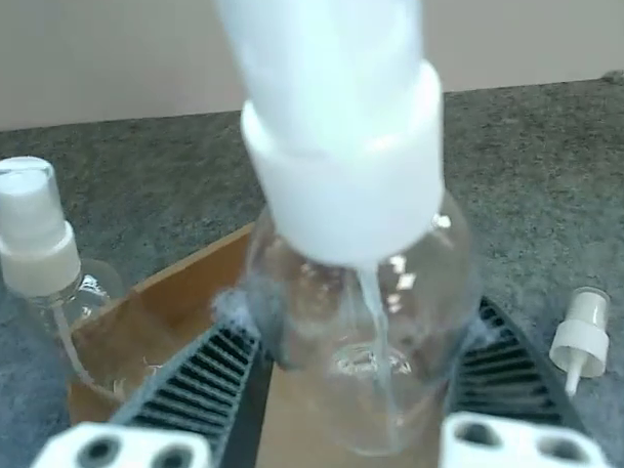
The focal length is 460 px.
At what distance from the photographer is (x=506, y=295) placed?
25.6cm

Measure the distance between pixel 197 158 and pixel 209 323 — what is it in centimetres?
14.5

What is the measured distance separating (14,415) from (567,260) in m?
0.311

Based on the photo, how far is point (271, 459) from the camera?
21.3 centimetres

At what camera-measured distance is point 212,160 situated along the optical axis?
34.8 centimetres

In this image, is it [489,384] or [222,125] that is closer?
[489,384]

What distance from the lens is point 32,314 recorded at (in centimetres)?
16.5

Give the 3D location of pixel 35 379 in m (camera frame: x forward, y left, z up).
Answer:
(0.250, 0.150, -0.079)

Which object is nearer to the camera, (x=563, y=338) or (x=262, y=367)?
(x=262, y=367)

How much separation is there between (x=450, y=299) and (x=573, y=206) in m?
0.243

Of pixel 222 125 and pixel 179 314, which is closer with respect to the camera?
pixel 179 314

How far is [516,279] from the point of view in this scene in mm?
262

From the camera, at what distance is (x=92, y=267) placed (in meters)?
0.181

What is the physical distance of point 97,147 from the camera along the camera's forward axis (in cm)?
37.0

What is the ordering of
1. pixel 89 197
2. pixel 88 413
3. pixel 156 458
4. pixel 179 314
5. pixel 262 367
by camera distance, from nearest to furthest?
pixel 156 458 < pixel 262 367 < pixel 88 413 < pixel 179 314 < pixel 89 197

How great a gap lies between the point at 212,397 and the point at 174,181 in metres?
0.268

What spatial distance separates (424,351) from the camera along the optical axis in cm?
9.5

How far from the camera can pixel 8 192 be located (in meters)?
0.135

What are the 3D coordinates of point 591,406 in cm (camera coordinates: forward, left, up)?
(21.7, -13.0, -8.0)

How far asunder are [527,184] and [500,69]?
0.109m

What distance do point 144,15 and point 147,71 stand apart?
44mm

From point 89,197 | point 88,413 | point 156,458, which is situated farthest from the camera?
point 89,197

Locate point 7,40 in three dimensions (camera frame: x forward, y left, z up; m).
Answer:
(0.338, 0.226, 0.144)
